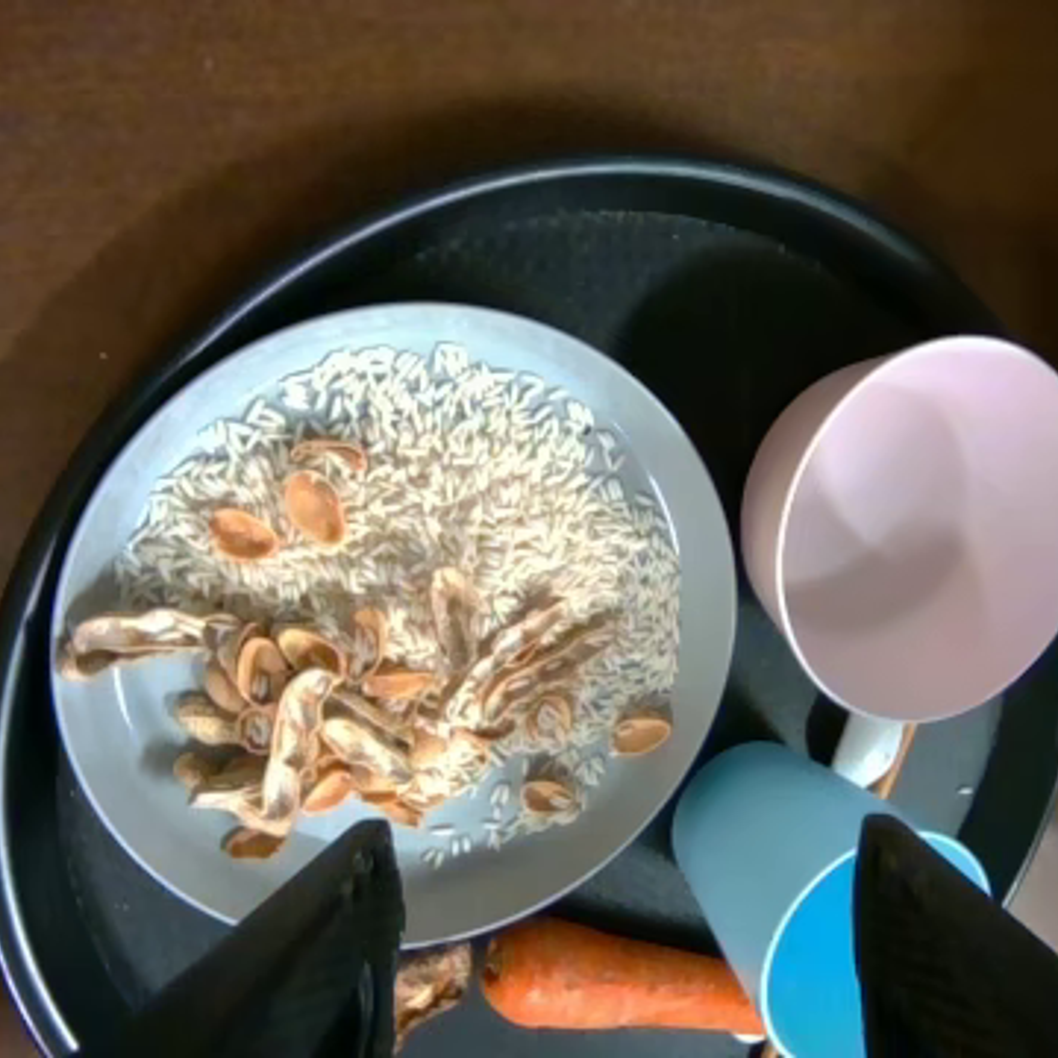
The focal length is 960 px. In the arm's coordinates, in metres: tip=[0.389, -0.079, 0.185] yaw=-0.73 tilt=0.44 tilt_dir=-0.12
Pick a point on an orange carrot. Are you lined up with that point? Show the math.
Orange carrot: pixel (568, 980)
Going straight down, the gripper lands at: (394, 528)
Offset right in the picture ≈ 0.046 m
Offset up in the picture ≈ -0.144 m
Picture right, in the arm's axes = (cos(yaw), sin(yaw)) = (cos(-0.73), sin(-0.73)) = (0.745, -0.667)
Picture up, in the arm's axes = (-sin(yaw), cos(yaw)) = (0.667, 0.745)
Move = offset right × picture right + offset up × picture up = 0.046 × (0.745, -0.667) + (-0.144) × (0.667, 0.745) = (-0.062, -0.138) m
Goal = tip + move = (0.389, -0.079) + (-0.062, -0.138) = (0.327, -0.217) m
Length of the move = √((-0.062)² + (-0.138)²) = 0.151 m
Lined up (within 0.02 m)? 0.151 ≥ 0.02, so no
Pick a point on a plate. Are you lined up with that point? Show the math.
Plate: pixel (471, 894)
Going straight down, the gripper lands at: (394, 528)
Offset right in the picture ≈ 0.019 m
Offset up in the picture ≈ -0.119 m
Picture right, in the arm's axes = (cos(yaw), sin(yaw)) = (cos(-0.73), sin(-0.73)) = (0.745, -0.667)
Picture up, in the arm's axes = (-sin(yaw), cos(yaw)) = (0.667, 0.745)
Move = offset right × picture right + offset up × picture up = 0.019 × (0.745, -0.667) + (-0.119) × (0.667, 0.745) = (-0.065, -0.101) m
Goal = tip + move = (0.389, -0.079) + (-0.065, -0.101) = (0.324, -0.180) m
Length of the move = √((-0.065)² + (-0.101)²) = 0.120 m
Lined up (within 0.02 m)? 0.120 ≥ 0.02, so no
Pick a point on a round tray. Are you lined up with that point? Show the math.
Round tray: pixel (700, 265)
Going straight down, the gripper lands at: (394, 528)
Offset right in the picture ≈ 0.096 m
Offset up in the picture ≈ 0.073 m
Picture right, in the arm's axes = (cos(yaw), sin(yaw)) = (cos(-0.73), sin(-0.73)) = (0.745, -0.667)
Picture up, in the arm's axes = (-sin(yaw), cos(yaw)) = (0.667, 0.745)
Move = offset right × picture right + offset up × picture up = 0.096 × (0.745, -0.667) + 0.073 × (0.667, 0.745) = (0.120, -0.010) m
Goal = tip + move = (0.389, -0.079) + (0.120, -0.010) = (0.509, -0.089) m
Length of the move = √(0.120² + (-0.010)²) = 0.120 m
Lined up (within 0.02 m)? 0.120 ≥ 0.02, so no
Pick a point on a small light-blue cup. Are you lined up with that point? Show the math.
Small light-blue cup: pixel (765, 827)
Going straight down, the gripper lands at: (394, 528)
Offset right in the picture ≈ 0.100 m
Offset up in the picture ≈ -0.091 m
Picture right, in the arm's axes = (cos(yaw), sin(yaw)) = (cos(-0.73), sin(-0.73)) = (0.745, -0.667)
Picture up, in the arm's axes = (-sin(yaw), cos(yaw)) = (0.667, 0.745)
Move = offset right × picture right + offset up × picture up = 0.100 × (0.745, -0.667) + (-0.091) × (0.667, 0.745) = (0.014, -0.134) m
Goal = tip + move = (0.389, -0.079) + (0.014, -0.134) = (0.403, -0.213) m
Length of the move = √(0.014² + (-0.134)²) = 0.135 m
Lined up (within 0.02 m)? 0.135 ≥ 0.02, so no
